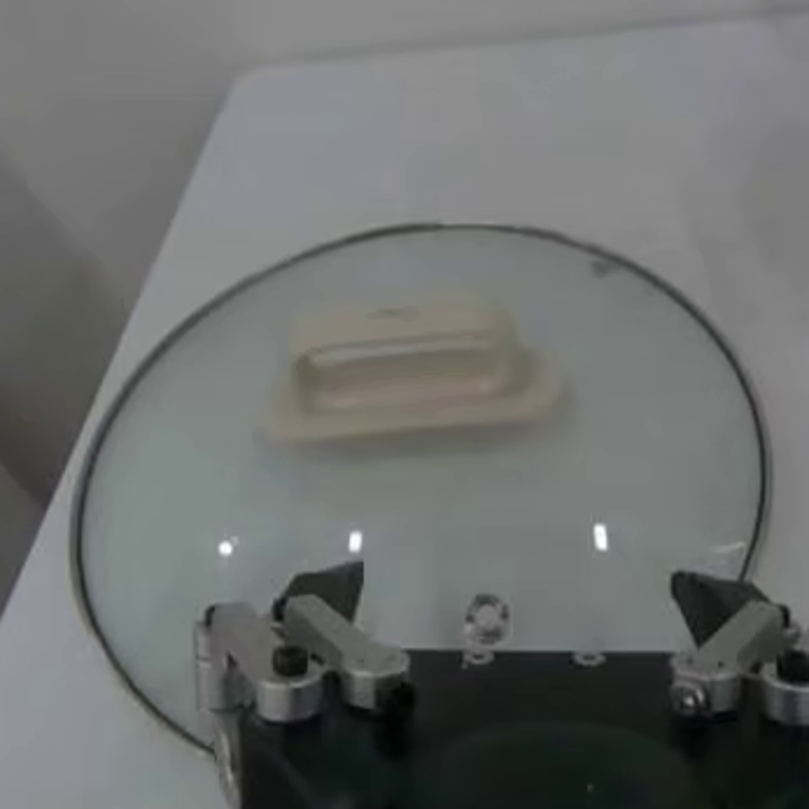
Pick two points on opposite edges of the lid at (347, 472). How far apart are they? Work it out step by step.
Real size ≈ 28.1 cm
Opposite edges: (73, 521), (751, 400)
Apparent size = √((751 − 73)² + (521 − 400)²) = 689 px
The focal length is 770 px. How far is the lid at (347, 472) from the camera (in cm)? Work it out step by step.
Depth = focal length × real size ÷ apparent size = 770 × 28.1 ÷ 689 = 31.4 cm
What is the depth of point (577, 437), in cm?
31.5
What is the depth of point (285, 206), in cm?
45.1
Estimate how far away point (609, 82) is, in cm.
50.9
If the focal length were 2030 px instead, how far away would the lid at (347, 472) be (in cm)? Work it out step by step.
Depth = focal length × real size ÷ apparent size = 2030 × 28.1 ÷ 689 = 82.8 cm
